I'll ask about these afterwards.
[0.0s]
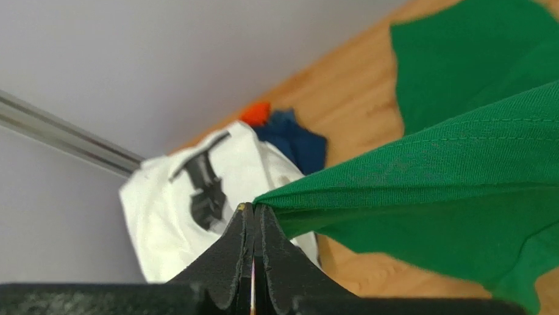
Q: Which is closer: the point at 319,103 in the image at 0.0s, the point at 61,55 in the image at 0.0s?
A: The point at 61,55 in the image at 0.0s
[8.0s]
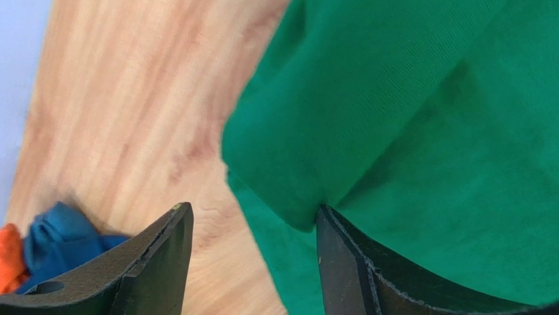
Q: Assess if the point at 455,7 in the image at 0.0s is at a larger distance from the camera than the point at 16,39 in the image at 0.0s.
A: Yes
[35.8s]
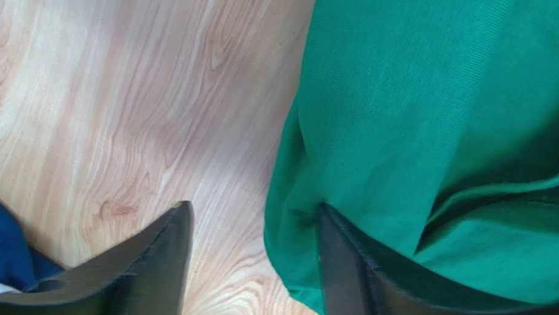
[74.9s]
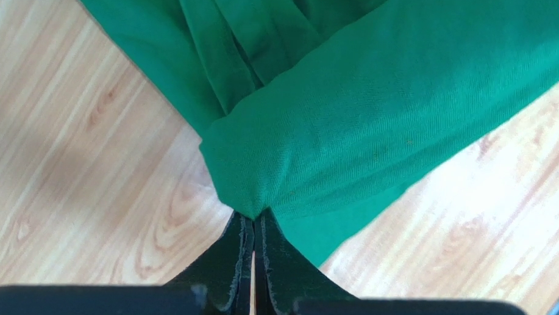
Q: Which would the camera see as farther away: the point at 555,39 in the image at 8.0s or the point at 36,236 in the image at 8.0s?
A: The point at 36,236 in the image at 8.0s
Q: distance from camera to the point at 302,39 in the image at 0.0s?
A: 566 millimetres
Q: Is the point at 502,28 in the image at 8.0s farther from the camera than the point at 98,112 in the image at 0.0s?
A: No
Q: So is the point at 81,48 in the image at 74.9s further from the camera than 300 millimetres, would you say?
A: No
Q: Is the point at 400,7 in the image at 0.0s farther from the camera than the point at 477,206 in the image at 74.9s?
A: Yes
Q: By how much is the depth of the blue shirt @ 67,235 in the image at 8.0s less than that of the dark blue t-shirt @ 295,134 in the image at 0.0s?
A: 267 millimetres
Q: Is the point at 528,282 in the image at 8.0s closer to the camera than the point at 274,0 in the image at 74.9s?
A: Yes
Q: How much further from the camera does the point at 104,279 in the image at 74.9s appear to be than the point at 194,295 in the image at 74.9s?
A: 196 millimetres
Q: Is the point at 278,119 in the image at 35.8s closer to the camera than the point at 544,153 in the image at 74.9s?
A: Yes
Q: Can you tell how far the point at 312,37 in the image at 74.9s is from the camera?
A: 212 millimetres
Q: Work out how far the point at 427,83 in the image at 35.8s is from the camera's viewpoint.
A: 127 millimetres
